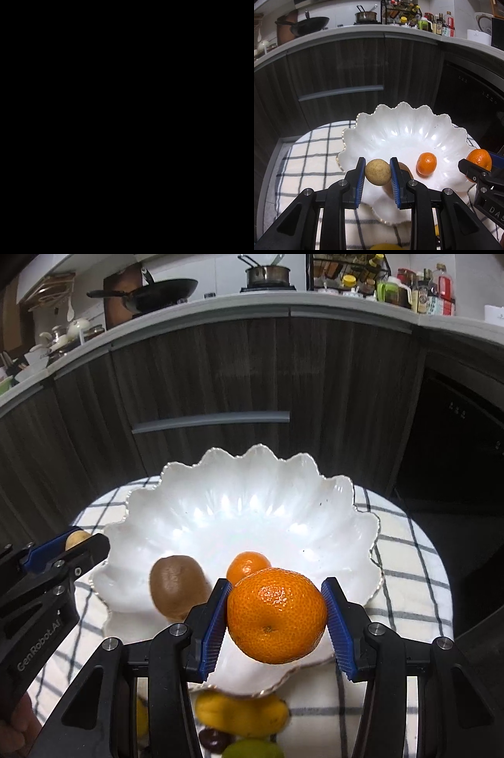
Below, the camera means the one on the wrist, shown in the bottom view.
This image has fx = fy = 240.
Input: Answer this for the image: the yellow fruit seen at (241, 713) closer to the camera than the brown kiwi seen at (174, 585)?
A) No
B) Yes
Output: B) Yes
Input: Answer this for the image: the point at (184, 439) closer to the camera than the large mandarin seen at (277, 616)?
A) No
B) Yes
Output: A) No
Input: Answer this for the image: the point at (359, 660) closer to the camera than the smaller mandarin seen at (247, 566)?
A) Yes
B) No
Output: A) Yes
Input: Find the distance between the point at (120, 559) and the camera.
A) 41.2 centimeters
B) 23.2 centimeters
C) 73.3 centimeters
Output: B) 23.2 centimeters
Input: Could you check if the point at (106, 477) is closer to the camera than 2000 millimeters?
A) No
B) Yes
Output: B) Yes
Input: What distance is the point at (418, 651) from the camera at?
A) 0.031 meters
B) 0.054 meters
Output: B) 0.054 meters
